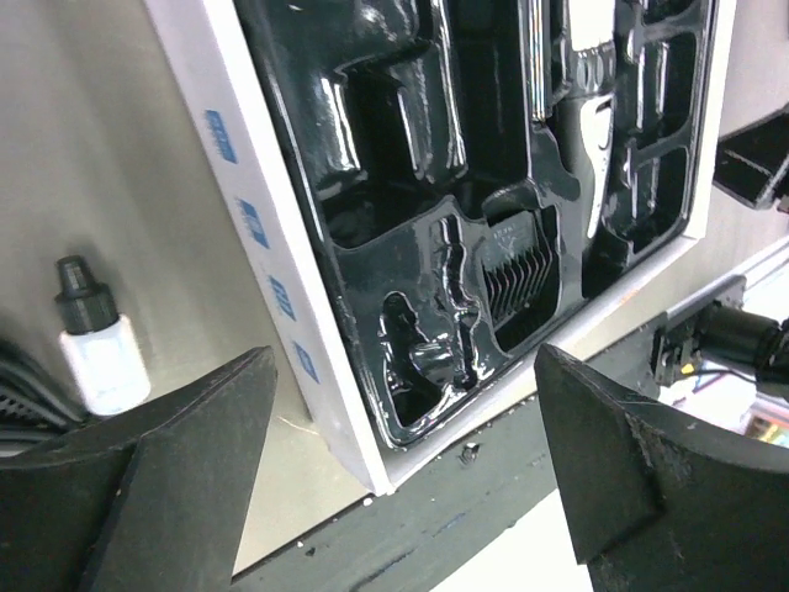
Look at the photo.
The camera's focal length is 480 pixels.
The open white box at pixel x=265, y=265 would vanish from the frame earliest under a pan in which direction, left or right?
Right

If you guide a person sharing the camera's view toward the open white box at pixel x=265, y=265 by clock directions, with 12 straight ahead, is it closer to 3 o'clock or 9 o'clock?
9 o'clock

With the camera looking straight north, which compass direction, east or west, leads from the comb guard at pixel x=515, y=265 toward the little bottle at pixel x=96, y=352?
West

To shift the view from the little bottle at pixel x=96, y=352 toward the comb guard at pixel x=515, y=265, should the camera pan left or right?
Right

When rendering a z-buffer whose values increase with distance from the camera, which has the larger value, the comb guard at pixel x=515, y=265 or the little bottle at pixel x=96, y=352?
The comb guard

